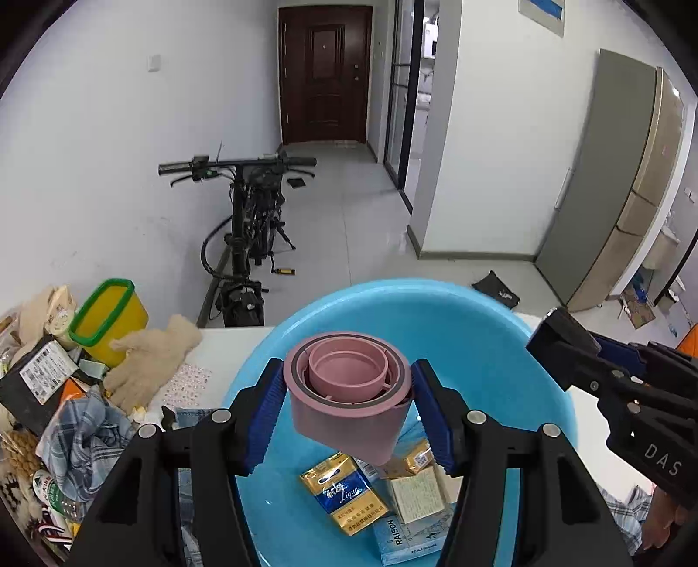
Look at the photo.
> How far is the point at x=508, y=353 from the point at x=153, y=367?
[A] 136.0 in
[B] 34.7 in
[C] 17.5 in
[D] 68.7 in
C
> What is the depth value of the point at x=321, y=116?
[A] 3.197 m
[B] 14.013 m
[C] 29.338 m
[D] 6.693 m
A
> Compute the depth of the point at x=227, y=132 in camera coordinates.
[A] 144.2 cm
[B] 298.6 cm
A
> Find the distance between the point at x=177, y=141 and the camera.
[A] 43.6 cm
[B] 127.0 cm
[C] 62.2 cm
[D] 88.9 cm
D
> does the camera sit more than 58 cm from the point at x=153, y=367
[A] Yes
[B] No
B
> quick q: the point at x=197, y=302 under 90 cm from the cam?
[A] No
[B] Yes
A
